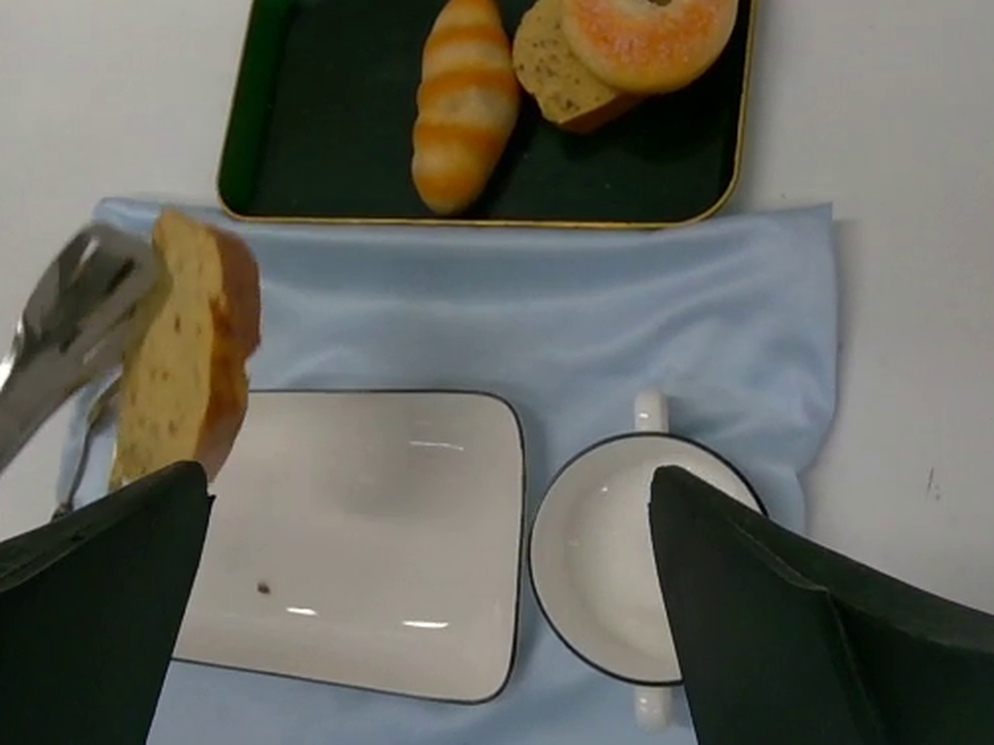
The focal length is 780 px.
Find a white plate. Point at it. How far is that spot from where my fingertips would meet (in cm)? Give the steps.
Where the fingertips would meet: pixel (424, 481), depth ≈ 14.9 cm
White plate: pixel (361, 564), depth ≈ 41.5 cm
Forward = object depth − fingertip depth = 41.5 − 14.9 = 26.6 cm
Right of the fingertips ≈ -4.4 cm
Down from the fingertips ≈ 7.9 cm
Distance = √(forward² + right² + down²) = √(26.6² + (-4.4)² + 7.9²) = 28.1 cm
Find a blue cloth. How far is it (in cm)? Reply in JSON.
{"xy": [710, 314], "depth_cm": 37.2}
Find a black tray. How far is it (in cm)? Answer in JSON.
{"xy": [316, 150], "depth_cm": 49.1}
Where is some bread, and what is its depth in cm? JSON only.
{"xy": [186, 383], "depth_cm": 29.4}
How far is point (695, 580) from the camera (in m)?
0.120
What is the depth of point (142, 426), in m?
0.310
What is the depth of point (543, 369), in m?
0.407
